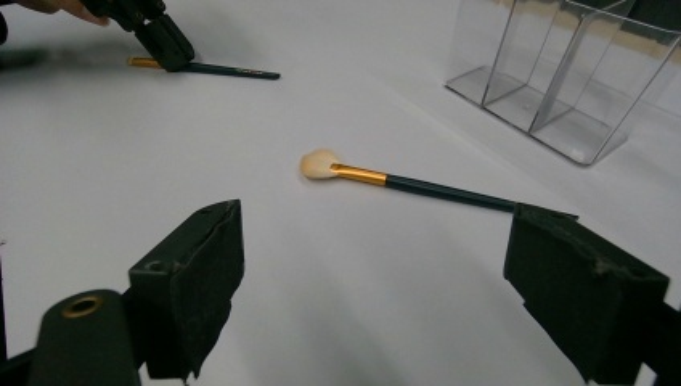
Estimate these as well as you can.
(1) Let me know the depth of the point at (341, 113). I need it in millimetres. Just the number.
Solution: 270
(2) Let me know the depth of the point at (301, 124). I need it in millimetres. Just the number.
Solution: 261
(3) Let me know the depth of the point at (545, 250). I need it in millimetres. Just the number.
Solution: 80
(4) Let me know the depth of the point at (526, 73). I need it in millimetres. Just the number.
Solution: 225
